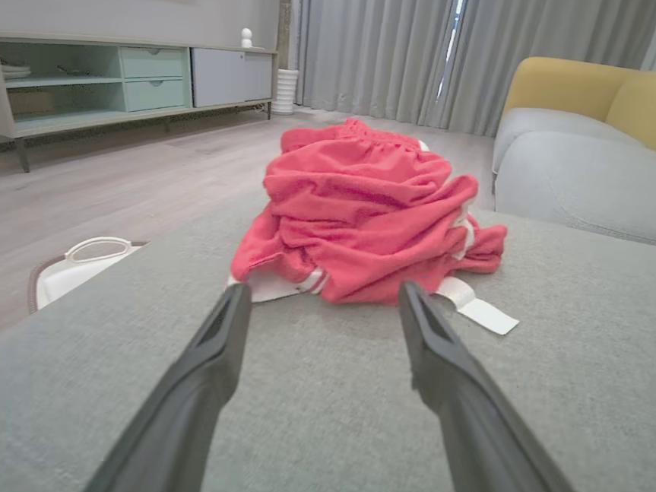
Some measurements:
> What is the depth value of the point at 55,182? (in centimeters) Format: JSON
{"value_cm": 141.8}
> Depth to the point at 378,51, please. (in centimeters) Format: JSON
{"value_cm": 355.6}
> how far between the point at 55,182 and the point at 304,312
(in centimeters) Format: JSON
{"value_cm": 159.3}
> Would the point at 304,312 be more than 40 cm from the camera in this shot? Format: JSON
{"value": false}
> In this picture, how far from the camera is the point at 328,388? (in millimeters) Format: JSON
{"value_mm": 201}
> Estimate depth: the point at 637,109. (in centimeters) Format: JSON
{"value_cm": 189.1}
